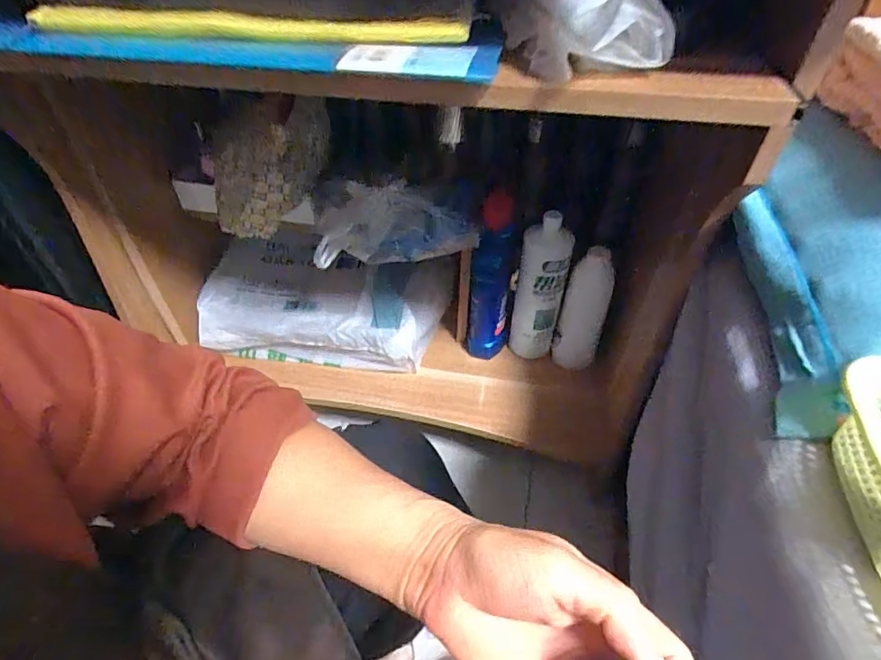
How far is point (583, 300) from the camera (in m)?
0.717
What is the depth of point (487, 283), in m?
0.709
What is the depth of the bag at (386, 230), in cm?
66.3
